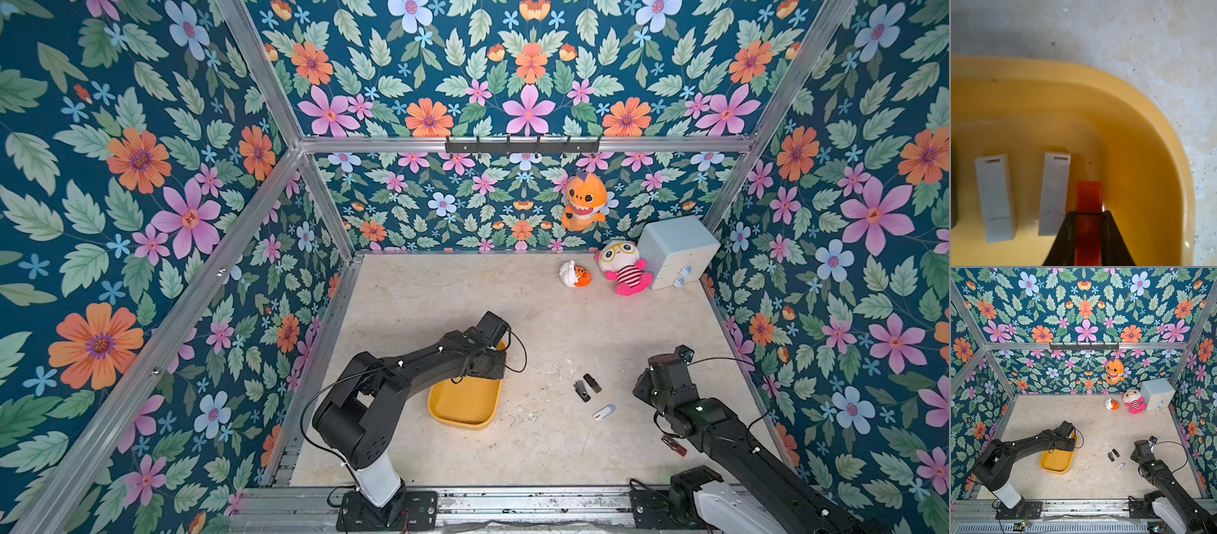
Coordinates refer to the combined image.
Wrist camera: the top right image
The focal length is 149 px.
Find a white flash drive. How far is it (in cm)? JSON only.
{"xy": [1056, 193], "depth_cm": 10.5}
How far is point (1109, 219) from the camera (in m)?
0.083
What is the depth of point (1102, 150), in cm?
11.4
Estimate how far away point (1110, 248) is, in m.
0.065
